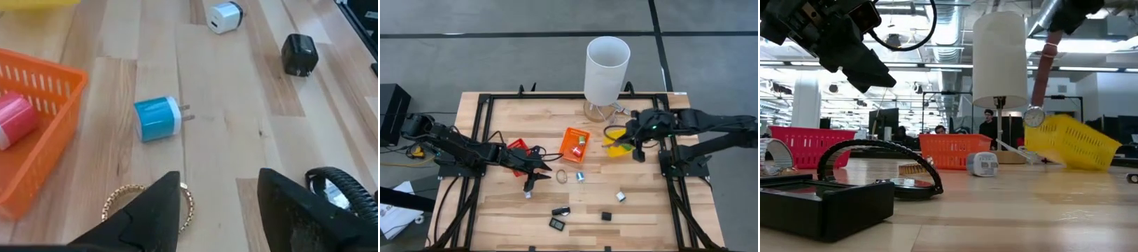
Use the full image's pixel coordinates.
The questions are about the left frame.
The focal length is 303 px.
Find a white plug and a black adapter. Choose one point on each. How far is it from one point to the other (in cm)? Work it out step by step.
White plug: at (222, 16), depth ≈ 36.6 cm
Black adapter: at (299, 54), depth ≈ 33.6 cm
Difference across the image ≈ 9.9 cm
Depth difference = 36.6 − 33.6 = 3.0 cm
Total distance = √(difference across the image² + depth difference²) = √(9.9² + 3.0²) = 10.3 cm
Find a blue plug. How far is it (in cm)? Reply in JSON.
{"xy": [158, 118], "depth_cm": 25.0}
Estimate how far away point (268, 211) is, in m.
0.094
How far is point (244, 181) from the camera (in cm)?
25.6
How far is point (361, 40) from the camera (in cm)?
43.7
